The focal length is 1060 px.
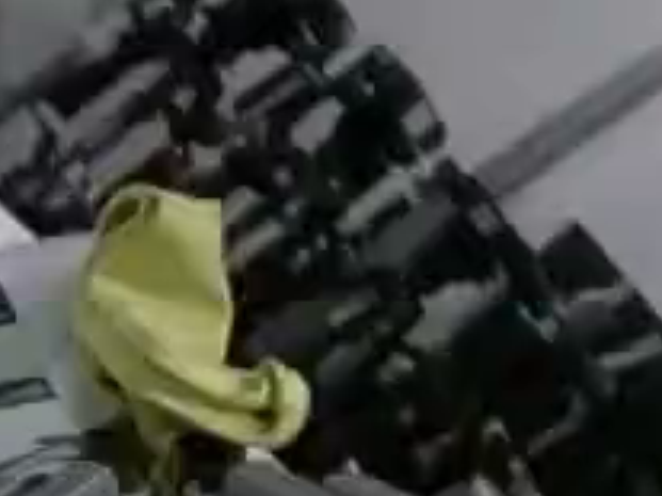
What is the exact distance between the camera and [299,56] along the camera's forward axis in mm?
1216

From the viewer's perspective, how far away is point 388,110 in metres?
1.454

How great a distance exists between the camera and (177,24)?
52.33 inches

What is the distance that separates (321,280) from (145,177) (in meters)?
0.559

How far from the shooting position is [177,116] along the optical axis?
122.8 cm

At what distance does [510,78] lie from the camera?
6.666ft

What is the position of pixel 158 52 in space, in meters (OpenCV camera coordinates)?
(-0.219, -0.247, 1.315)

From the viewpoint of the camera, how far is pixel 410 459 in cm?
173.0

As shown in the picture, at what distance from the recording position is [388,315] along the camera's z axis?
1.631 meters

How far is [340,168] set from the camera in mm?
1481

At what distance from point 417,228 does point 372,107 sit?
0.298 meters

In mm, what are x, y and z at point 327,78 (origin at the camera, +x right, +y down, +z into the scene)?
(-10, -217, 1371)

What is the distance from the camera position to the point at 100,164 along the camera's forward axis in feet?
4.121

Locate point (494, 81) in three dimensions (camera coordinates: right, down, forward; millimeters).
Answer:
(284, -306, 2024)
